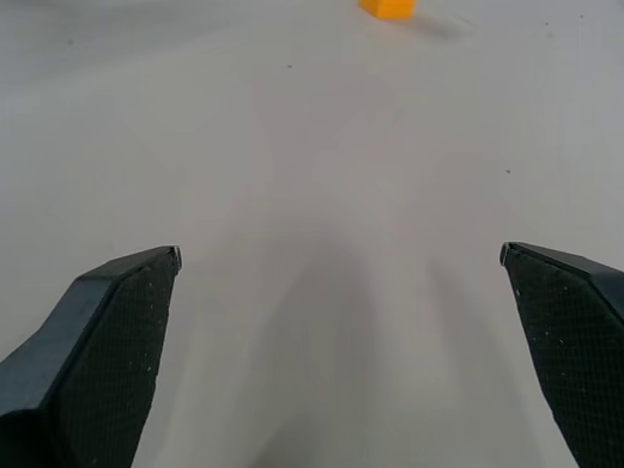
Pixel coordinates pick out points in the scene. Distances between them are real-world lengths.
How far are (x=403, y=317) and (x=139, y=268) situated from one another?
0.086 m

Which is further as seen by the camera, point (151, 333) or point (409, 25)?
point (409, 25)

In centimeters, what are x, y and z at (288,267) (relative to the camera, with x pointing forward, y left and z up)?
(15.4, 0.8, -1.1)

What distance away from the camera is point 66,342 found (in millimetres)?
62

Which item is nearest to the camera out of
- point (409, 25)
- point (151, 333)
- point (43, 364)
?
point (43, 364)

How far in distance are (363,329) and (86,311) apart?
3.45 inches

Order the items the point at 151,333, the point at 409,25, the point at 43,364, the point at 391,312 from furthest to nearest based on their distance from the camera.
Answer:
1. the point at 409,25
2. the point at 391,312
3. the point at 151,333
4. the point at 43,364

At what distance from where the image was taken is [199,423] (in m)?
0.114

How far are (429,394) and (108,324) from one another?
8.7 cm

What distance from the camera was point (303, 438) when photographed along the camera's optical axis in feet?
0.375

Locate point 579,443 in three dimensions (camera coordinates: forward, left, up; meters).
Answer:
(0.073, -0.042, -0.033)

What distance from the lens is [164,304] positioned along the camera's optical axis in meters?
0.094

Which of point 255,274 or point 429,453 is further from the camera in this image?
point 255,274

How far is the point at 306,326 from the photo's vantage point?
138 mm

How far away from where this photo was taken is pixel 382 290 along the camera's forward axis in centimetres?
15.1

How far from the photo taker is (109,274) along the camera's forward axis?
0.077 meters

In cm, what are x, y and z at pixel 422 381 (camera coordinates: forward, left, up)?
(12.8, -3.0, -4.0)

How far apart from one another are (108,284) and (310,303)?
0.079 meters

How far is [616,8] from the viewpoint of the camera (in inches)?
19.65

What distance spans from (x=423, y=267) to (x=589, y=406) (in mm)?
92

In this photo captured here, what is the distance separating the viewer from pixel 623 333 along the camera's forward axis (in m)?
0.064

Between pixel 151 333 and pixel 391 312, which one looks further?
pixel 391 312

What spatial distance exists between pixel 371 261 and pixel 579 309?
0.292 feet
